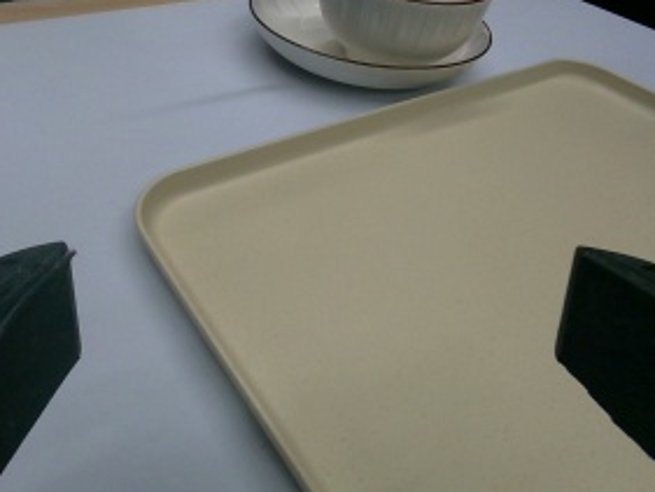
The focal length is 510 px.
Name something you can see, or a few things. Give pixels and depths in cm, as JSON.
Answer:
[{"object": "bowl", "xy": [404, 3], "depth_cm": 29.8}]

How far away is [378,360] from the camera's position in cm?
20.1

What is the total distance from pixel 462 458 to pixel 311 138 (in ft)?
0.578

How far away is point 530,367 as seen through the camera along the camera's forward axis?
0.698 feet

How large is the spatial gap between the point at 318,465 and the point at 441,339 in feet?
0.250

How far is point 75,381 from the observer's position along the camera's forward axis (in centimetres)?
17.2

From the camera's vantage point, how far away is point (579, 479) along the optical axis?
18.4 cm

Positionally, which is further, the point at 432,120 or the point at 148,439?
the point at 432,120

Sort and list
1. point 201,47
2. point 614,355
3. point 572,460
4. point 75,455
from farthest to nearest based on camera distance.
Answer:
point 201,47
point 572,460
point 75,455
point 614,355

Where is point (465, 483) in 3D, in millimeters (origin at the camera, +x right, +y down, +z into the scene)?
(45, 78, 173)

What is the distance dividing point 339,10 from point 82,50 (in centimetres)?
18.2

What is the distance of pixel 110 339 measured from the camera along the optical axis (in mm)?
186

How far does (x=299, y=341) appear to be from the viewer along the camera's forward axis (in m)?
0.199

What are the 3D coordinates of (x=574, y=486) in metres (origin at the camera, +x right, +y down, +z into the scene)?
(0.082, 0.081, 0.181)

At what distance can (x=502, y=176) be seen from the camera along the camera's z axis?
0.306m

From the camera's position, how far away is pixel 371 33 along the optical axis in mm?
317

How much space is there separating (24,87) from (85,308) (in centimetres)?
18.5

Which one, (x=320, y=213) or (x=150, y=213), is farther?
(x=320, y=213)
